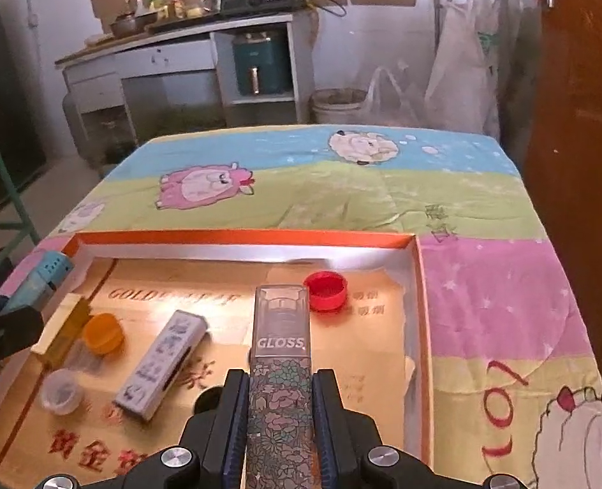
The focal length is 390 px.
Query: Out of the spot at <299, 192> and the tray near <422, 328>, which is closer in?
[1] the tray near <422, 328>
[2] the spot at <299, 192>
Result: [1] the tray near <422, 328>
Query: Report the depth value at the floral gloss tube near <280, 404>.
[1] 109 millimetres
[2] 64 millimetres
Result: [1] 109 millimetres
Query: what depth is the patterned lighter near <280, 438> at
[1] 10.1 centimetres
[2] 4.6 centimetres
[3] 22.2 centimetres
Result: [1] 10.1 centimetres
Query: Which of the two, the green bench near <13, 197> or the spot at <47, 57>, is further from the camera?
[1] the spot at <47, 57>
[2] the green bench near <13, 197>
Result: [1] the spot at <47, 57>
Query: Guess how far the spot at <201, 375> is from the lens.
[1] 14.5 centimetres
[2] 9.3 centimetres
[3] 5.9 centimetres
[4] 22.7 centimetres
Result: [4] 22.7 centimetres
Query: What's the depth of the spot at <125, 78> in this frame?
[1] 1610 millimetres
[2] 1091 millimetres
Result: [1] 1610 millimetres
